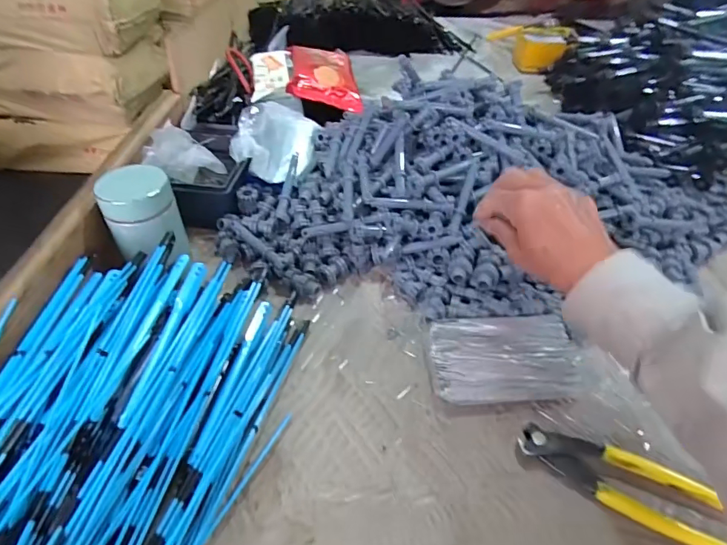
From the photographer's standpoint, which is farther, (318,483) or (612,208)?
(612,208)

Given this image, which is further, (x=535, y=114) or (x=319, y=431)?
(x=535, y=114)

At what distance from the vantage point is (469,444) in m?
0.370

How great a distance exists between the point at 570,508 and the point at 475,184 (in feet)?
1.055

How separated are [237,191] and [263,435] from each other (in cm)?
28.7

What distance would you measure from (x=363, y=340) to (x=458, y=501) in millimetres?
163

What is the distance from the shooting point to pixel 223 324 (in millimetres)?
381

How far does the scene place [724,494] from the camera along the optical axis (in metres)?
0.248

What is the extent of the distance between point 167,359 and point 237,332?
5.9 cm

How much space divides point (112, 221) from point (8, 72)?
169.7 cm

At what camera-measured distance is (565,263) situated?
32.9 centimetres

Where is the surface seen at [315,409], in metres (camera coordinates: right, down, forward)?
(-0.040, 0.116, 0.389)

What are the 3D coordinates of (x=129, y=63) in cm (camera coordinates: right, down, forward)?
(-85.5, -76.2, 168.4)

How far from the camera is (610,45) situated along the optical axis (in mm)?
706

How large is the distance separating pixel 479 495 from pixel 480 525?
0.069 feet

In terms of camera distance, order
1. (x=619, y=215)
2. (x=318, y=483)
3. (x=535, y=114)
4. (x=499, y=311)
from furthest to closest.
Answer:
(x=535, y=114) → (x=619, y=215) → (x=499, y=311) → (x=318, y=483)

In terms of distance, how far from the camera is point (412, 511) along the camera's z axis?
1.093 feet

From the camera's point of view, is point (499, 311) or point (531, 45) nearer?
point (499, 311)

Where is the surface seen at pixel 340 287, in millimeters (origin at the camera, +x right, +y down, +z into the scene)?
(-24, 16, 492)

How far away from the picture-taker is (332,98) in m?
0.676

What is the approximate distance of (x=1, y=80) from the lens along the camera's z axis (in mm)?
1615

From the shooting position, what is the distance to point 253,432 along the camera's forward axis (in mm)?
366

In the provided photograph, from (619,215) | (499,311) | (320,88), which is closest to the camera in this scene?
(499,311)
